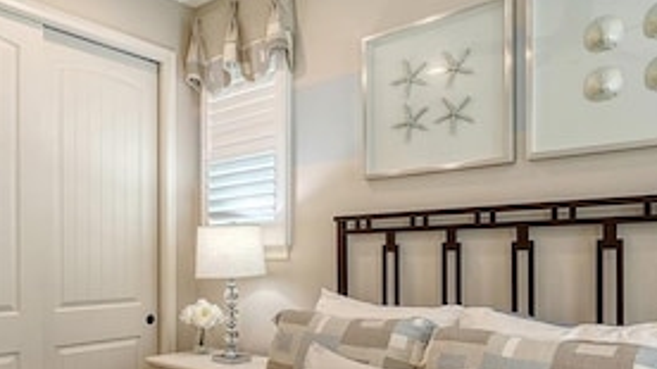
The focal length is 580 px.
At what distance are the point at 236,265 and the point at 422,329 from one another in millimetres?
1074

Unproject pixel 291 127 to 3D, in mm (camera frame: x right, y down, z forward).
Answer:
(-203, -263, 2907)

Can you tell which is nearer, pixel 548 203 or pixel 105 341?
pixel 548 203

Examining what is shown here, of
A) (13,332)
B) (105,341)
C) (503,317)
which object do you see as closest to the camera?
(503,317)

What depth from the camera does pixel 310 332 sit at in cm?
206

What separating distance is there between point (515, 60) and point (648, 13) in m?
0.41

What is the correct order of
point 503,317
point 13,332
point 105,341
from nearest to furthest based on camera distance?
point 503,317, point 13,332, point 105,341

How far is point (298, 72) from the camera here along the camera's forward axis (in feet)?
9.57

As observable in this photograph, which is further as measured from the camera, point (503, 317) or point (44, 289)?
point (44, 289)

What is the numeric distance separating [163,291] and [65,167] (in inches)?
34.3

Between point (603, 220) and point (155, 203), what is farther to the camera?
point (155, 203)

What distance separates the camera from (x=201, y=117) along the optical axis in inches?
131

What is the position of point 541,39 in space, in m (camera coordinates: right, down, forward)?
(0.72, -0.49, 2.24)

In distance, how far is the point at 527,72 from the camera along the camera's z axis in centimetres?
225

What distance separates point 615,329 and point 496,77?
40.2 inches

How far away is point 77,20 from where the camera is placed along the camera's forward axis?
2807 mm

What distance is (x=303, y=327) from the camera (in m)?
2.11

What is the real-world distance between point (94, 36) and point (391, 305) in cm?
195

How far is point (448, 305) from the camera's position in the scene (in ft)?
7.36

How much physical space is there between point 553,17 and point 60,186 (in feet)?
7.14

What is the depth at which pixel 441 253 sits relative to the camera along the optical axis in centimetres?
237

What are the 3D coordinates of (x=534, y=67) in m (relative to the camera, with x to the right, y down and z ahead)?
(0.70, -0.39, 2.23)

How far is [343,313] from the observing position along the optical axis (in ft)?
7.19
